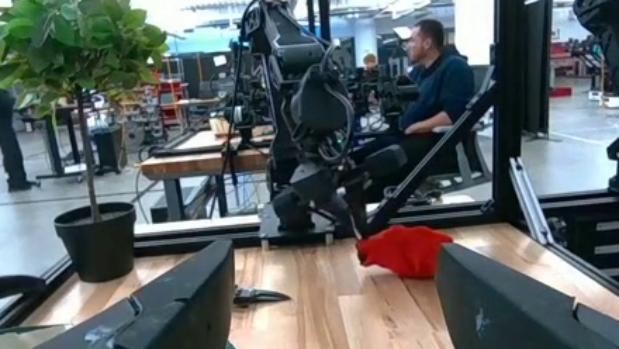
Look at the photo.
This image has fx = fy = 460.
Point [262, 132] sits 2007 millimeters from the camera.
Point [334, 155] is at a depth of 580 millimeters.
From the viewpoint of this photo, point [30, 31] is 535 millimeters away.
Depth-wise, of point [358, 21] and point [118, 14], the nearer is point [118, 14].
The range offset of point [220, 42] beyond point [325, 225] is 3750 millimeters.
The segment joining point [358, 21] and point [262, 132] has a length of 2998 millimeters.
